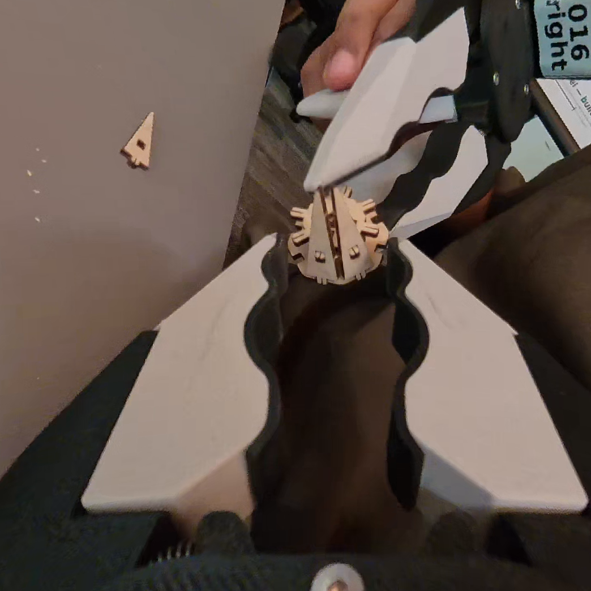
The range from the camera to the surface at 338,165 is 5.5in.
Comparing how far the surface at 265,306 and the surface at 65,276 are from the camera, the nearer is the surface at 265,306.
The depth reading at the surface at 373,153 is 5.6in.
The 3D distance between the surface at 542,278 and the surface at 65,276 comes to 8.5in.
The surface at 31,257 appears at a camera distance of 5.3in.
